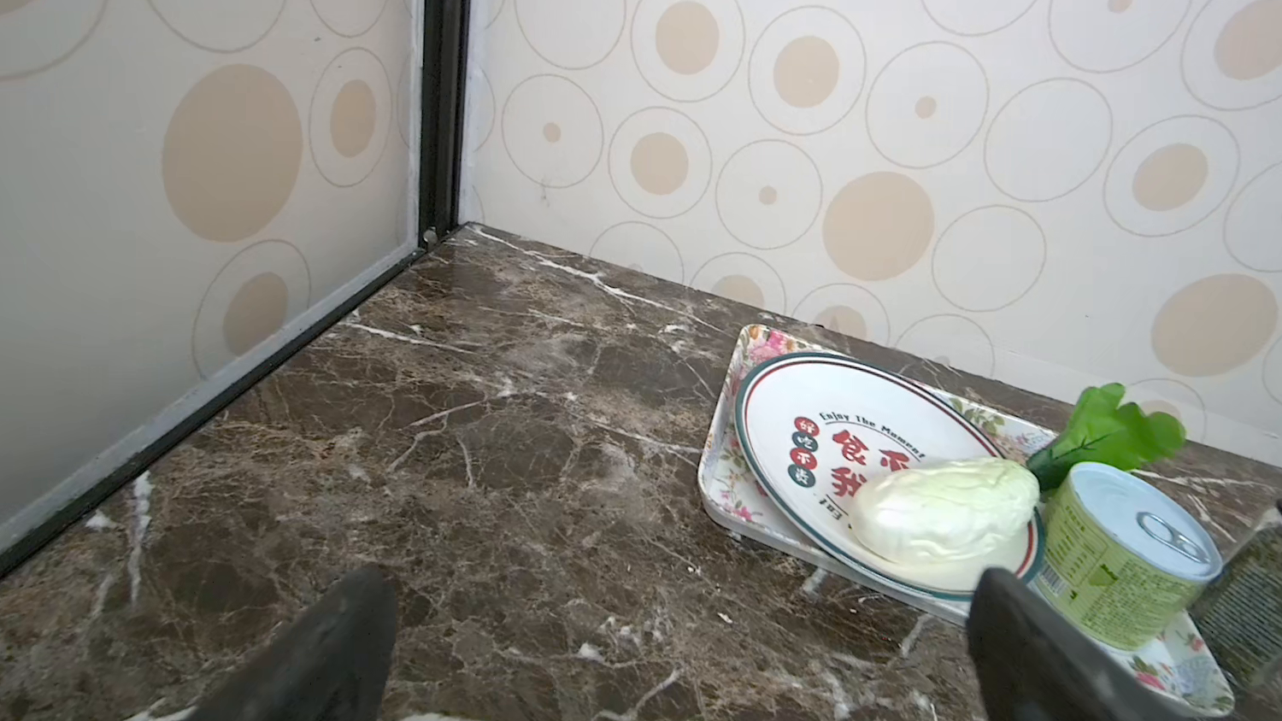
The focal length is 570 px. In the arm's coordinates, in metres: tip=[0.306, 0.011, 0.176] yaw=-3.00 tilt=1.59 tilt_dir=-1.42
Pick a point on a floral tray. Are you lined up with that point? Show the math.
Floral tray: at (1175, 667)
Spot straight below the gripper: below the picture
Offset right in the picture ≈ 0.327 m
Offset up in the picture ≈ 0.133 m
Picture right, in the arm's axes = (cos(yaw), sin(yaw)) = (cos(-3.00), sin(-3.00)) = (-0.990, -0.141)
Picture up, in the arm's axes = (-sin(yaw), cos(yaw)) = (0.141, -0.990)
Move = offset right × picture right + offset up × picture up = 0.327 × (-0.990, -0.141) + 0.133 × (0.141, -0.990) = (-0.305, -0.178) m
Goal = tip + move = (0.306, 0.011) + (-0.305, -0.178) = (0.001, -0.167) m
Length of the move = √((-0.305)² + (-0.178)²) = 0.353 m
Lined up (within 0.02 m)? 0.353 ≥ 0.02, so no
